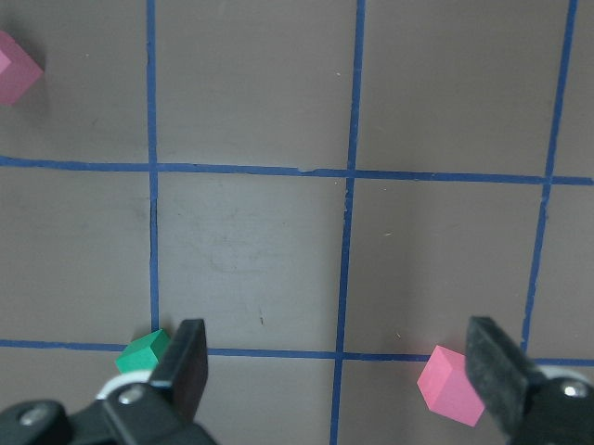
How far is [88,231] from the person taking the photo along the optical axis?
541 millimetres

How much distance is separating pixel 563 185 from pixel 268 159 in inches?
14.21

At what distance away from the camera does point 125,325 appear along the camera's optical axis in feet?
1.85

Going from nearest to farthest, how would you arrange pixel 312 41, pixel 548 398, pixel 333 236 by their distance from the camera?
pixel 548 398, pixel 312 41, pixel 333 236

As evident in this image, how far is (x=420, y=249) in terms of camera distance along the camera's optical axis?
543 mm

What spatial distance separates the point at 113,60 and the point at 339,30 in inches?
10.39

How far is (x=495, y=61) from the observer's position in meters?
0.50

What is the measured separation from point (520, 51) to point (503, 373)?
19.40 inches

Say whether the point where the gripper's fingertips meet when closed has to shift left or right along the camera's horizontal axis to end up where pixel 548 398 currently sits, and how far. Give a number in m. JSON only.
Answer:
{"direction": "right", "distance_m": 0.043}

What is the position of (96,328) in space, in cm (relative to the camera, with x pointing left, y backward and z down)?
(27.1, -56.4, 14.0)

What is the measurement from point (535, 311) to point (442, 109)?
0.28 m

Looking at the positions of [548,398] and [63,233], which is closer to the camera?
[548,398]

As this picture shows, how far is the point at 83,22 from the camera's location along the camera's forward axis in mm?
497

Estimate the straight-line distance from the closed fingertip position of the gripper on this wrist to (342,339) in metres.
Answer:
0.42

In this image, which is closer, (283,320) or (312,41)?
(312,41)

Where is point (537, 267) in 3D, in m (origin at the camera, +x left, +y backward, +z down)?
(-0.295, -0.547, 0.058)

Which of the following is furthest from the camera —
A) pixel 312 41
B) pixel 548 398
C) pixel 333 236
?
pixel 333 236

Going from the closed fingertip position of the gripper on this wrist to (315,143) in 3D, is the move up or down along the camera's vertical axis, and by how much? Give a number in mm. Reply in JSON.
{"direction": "up", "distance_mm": 132}

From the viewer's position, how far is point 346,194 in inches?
20.93

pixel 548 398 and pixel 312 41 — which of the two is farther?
pixel 312 41

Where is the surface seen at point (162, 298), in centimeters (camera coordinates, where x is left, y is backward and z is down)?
(18.1, -55.7, 10.0)

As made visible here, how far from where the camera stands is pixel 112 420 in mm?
91

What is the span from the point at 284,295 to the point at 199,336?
0.43 m

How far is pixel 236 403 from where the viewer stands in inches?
22.92

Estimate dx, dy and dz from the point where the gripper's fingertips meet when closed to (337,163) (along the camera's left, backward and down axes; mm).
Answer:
(-28, -365, -109)

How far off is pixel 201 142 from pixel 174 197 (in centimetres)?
7.5

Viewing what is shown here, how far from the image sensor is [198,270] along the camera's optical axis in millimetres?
549
